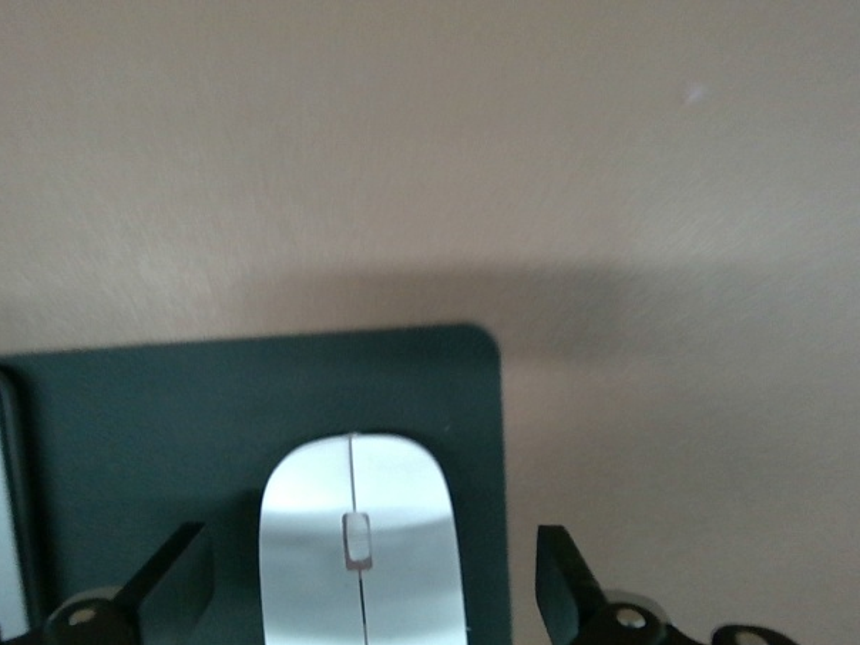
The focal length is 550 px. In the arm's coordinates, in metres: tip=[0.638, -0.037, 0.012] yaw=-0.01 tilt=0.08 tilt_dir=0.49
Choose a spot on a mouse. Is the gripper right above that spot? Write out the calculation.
Mouse: pixel (358, 537)
Where the gripper would land: (374, 554)
Offset right in the image ≈ -0.004 m
Offset up in the image ≈ 0.006 m
Image right, in the arm's axes = (cos(yaw), sin(yaw)) = (cos(-0.01), sin(-0.01)) = (1.000, -0.010)
Image up, in the arm's axes = (-sin(yaw), cos(yaw)) = (0.010, 1.000)
Move = offset right * image right + offset up * image up = -0.004 * (1.000, -0.010) + 0.006 * (0.010, 1.000) = (-0.004, 0.006) m
Target = tip + move = (0.638, -0.037) + (-0.004, 0.006) = (0.634, -0.031) m
Distance to move = sqrt((-0.004)^2 + 0.006^2) = 0.007 m
Lined up (within 0.02 m)? 0.007 < 0.02, so yes
